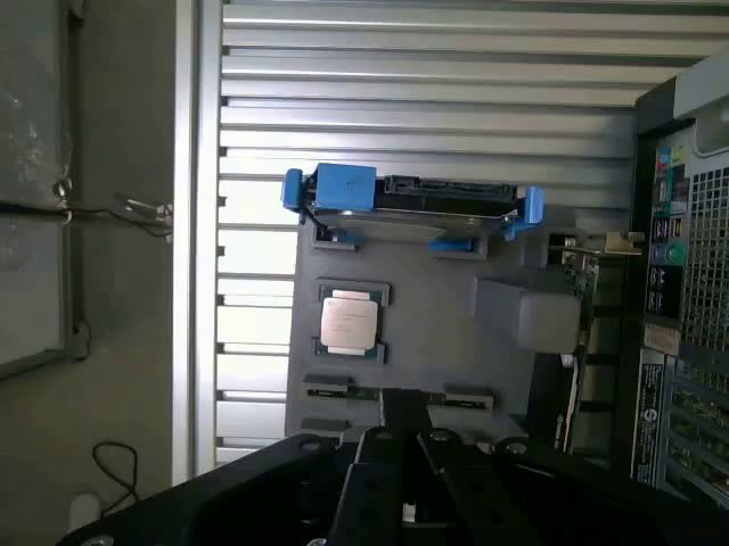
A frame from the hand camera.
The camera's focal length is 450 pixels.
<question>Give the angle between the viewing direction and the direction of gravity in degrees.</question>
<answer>about 3°</answer>
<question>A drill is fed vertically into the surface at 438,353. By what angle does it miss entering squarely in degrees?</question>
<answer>about 1°</answer>
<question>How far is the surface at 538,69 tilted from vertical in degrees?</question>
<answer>about 90°</answer>
